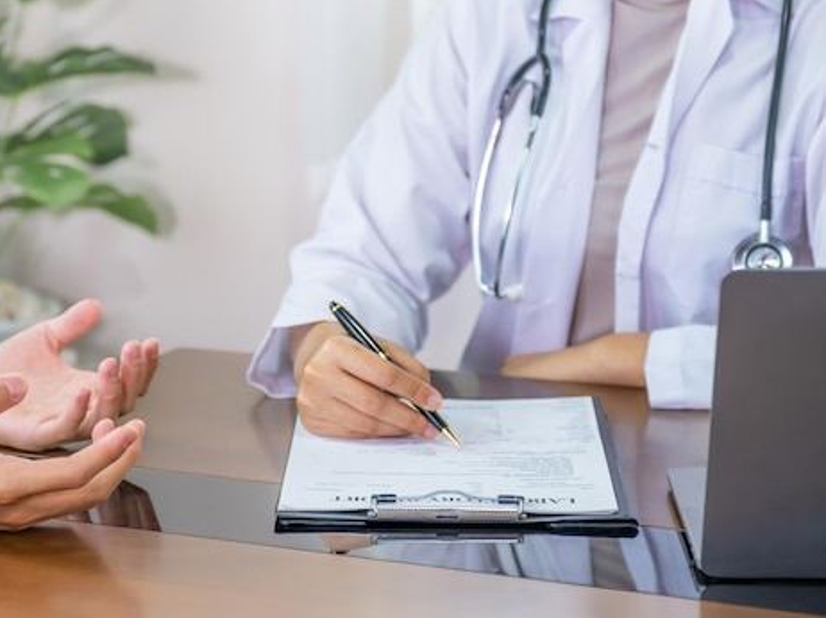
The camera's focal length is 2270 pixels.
| viewer distance to the pen | 1.62 m |
| est. length of the metal clip of clipboard at x=447, y=508 | 0.09 m |
